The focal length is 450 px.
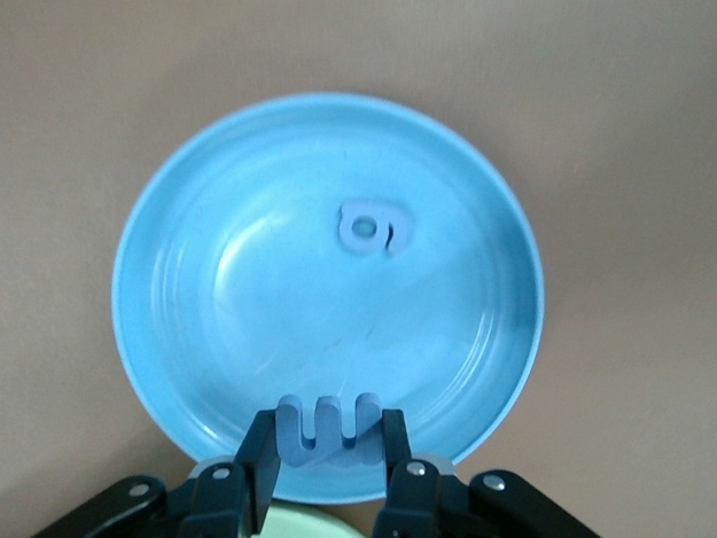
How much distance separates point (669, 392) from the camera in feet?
0.813

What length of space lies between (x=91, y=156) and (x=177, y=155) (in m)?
0.059

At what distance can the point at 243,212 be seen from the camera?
0.210m

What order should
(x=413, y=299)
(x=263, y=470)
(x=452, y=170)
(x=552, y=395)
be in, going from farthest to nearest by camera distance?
1. (x=552, y=395)
2. (x=413, y=299)
3. (x=452, y=170)
4. (x=263, y=470)

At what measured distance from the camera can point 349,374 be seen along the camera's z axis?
0.754ft

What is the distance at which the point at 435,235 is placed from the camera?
21.3 cm

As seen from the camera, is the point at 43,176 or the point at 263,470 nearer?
the point at 263,470

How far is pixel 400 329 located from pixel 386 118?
10.2 cm

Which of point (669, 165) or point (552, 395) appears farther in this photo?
point (552, 395)

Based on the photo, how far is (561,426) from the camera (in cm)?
25.2

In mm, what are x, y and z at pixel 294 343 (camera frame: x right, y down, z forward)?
(-33, 38, 225)

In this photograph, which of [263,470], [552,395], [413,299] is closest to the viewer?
[263,470]

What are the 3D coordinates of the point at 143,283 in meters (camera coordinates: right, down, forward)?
(-0.101, 0.007, 0.207)

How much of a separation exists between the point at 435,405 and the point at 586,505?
4.92 inches

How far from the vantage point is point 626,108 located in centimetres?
20.8

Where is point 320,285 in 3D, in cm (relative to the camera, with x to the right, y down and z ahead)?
(-1.9, 0.8, 21.9)

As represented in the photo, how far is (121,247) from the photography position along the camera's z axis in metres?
0.192

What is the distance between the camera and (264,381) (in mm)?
228

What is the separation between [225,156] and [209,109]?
2.8 centimetres

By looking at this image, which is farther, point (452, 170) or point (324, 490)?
point (324, 490)

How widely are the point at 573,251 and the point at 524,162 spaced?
0.052 meters

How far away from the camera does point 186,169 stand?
0.191 metres

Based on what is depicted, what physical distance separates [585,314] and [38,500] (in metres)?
0.323
